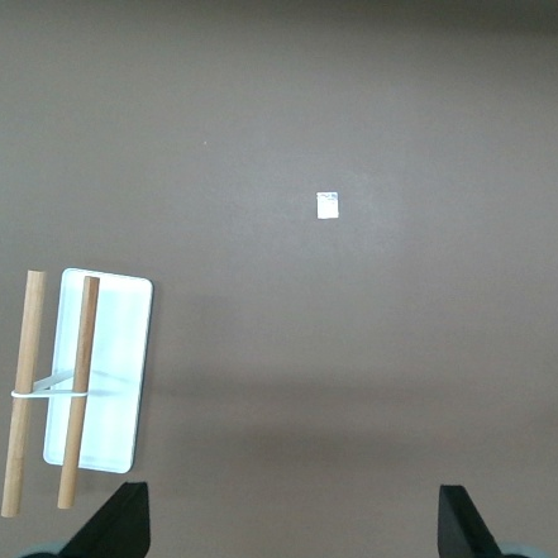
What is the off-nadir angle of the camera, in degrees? 5
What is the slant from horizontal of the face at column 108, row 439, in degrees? 1
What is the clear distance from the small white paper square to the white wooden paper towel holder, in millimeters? 214
